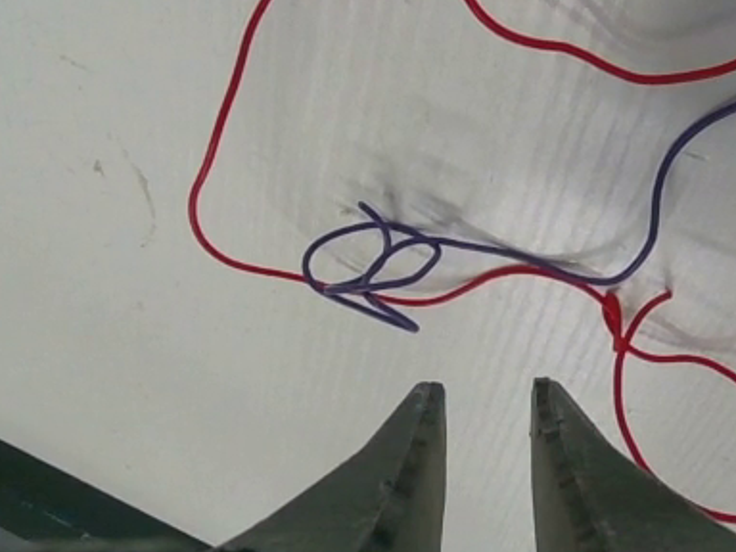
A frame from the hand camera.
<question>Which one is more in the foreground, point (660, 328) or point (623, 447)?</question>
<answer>point (660, 328)</answer>
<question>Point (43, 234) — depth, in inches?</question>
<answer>12.1</answer>
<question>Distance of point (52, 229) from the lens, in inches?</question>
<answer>11.9</answer>
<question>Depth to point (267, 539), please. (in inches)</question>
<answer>3.2</answer>
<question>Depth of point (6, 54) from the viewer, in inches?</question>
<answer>10.0</answer>
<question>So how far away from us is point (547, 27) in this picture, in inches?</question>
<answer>6.7</answer>
